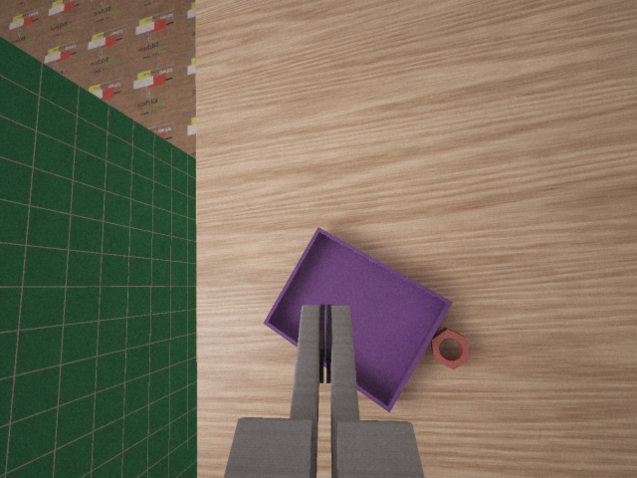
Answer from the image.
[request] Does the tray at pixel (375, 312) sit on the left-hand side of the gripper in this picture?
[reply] no
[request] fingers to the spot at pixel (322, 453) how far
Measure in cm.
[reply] approx. 13.2 centimeters
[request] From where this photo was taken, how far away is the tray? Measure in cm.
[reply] approx. 19.4 centimeters
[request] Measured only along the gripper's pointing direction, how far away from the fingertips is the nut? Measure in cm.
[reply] approx. 3.7 centimeters
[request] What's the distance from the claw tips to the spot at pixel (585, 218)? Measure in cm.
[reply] approx. 16.9 centimeters
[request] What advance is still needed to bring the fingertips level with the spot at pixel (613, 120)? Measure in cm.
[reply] approx. 11.3 centimeters
